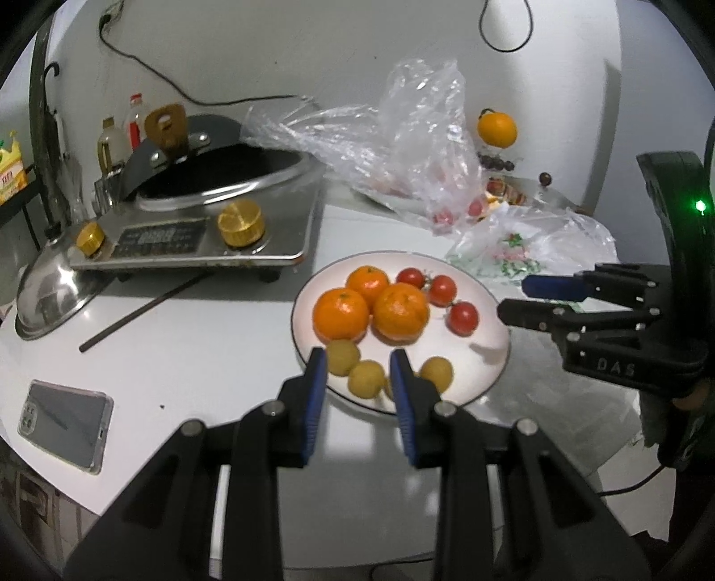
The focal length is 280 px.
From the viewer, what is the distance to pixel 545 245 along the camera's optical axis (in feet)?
1.043

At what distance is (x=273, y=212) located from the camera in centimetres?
24.3

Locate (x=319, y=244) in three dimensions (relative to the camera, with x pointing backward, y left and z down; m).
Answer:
(-0.352, 0.047, -0.057)

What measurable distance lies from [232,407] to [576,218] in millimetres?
490

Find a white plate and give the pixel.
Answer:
(487,286)

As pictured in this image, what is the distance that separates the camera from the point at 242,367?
0.666 ft

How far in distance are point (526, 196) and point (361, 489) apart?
502 millimetres

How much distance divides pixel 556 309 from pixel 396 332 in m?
0.114

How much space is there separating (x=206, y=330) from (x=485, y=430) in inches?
9.49

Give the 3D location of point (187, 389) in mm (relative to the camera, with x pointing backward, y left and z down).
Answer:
(-179, 135, 81)

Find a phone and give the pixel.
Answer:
(67, 425)

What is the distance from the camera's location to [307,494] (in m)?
0.130

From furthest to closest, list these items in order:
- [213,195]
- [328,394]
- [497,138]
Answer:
[497,138], [213,195], [328,394]

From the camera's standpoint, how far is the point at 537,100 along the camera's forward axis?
1.694ft

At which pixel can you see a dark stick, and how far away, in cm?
(144, 309), 24.1 cm

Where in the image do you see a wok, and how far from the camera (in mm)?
(216,173), 299 mm

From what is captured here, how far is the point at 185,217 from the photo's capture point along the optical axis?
9.51 inches

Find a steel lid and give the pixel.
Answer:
(54, 294)

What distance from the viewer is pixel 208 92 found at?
1.478 feet

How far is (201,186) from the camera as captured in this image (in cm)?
27.4

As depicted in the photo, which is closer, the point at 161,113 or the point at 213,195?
the point at 161,113

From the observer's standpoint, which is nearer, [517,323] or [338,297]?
[517,323]
